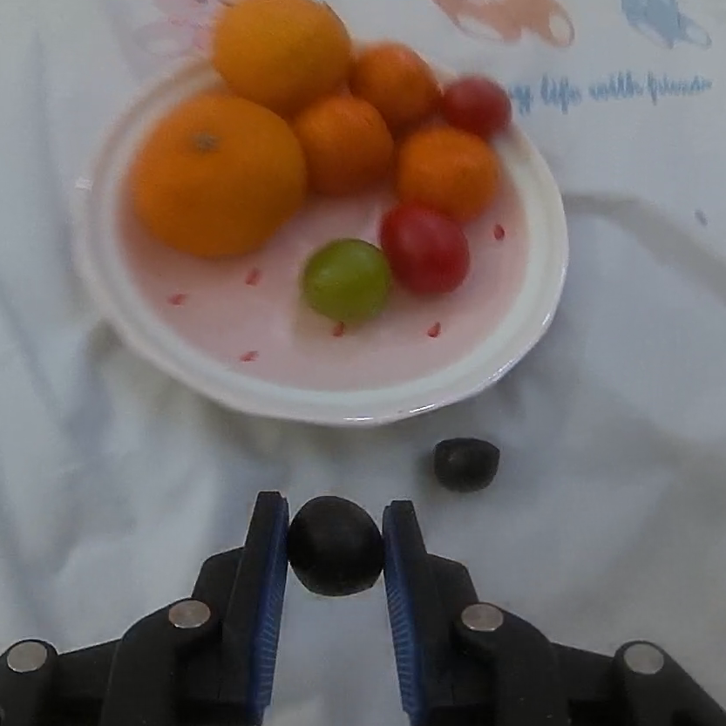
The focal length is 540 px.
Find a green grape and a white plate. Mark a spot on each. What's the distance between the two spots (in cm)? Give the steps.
Green grape: pixel (345, 278), depth ≈ 18.7 cm
White plate: pixel (374, 387), depth ≈ 18.4 cm
Offset across the image ≈ 4.0 cm
Depth offset = 18.7 - 18.4 = 0.3 cm
Straight-line distance = √(offset across the image² + depth offset²) = √(4.0² + 0.3²) = 4.0 cm
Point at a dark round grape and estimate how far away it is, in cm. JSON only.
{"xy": [335, 546], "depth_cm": 10.9}
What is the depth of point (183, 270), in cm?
19.8
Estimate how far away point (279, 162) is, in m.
0.18
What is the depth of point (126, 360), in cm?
17.9
